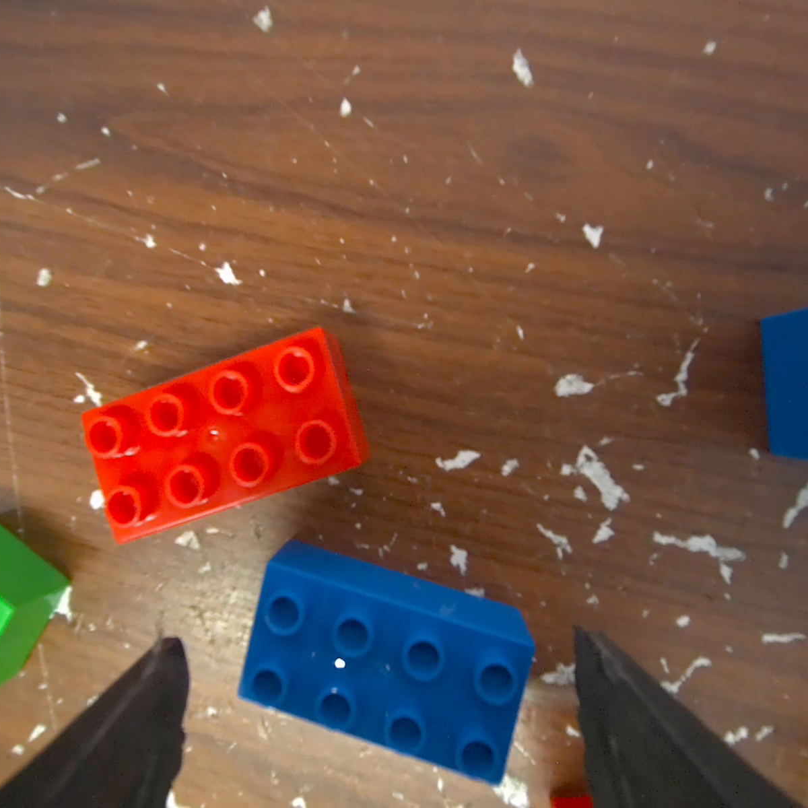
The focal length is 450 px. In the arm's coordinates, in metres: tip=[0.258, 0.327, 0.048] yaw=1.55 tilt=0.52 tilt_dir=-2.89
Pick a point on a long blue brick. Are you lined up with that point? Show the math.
Long blue brick: at (387, 671)
Spot straight below the gripper: (372, 657)
Gap right in the picture ≈ 0.003 m
Gap up in the picture ≈ -0.003 m
Picture right, in the arm's axes = (cos(yaw), sin(yaw)) = (cos(1.55), sin(1.55)) = (0.021, 1.000)
Picture up, in the arm's axes = (-sin(yaw), cos(yaw)) = (-1.000, 0.021)
Move = gap right × picture right + gap up × picture up = 0.003 × (0.021, 1.000) + (-0.003) × (-1.000, 0.021) = (0.003, 0.003) m
Target = tip + move = (0.258, 0.327) + (0.003, 0.003) = (0.261, 0.330) m
Distance to move = √(0.003² + 0.003²) = 0.004 m
Lined up (within 0.02 m)? 0.004 < 0.02, so yes
